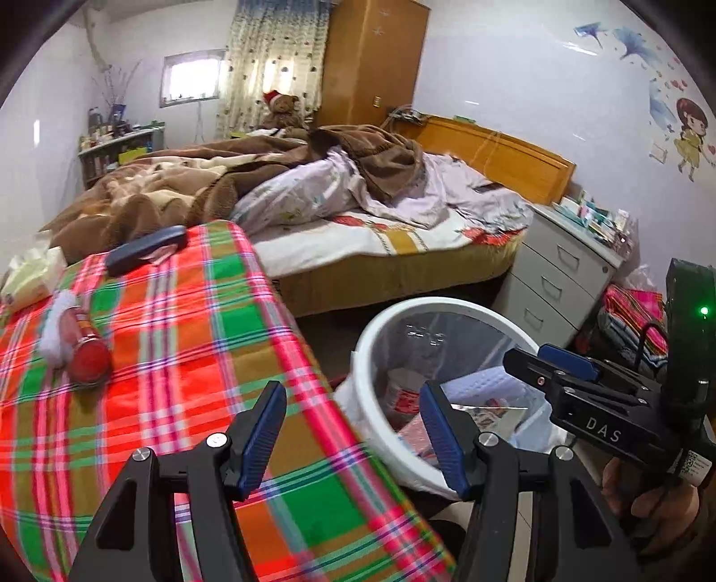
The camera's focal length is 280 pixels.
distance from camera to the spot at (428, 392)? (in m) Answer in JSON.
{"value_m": 0.105}

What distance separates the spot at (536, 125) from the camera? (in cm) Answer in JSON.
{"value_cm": 96.9}

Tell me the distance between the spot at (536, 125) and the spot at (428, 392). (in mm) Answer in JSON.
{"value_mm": 1652}

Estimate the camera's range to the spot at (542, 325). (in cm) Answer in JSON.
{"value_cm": 89.9}

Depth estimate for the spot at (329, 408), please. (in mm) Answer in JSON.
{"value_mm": 210}

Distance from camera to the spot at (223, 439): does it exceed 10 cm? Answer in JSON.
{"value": false}

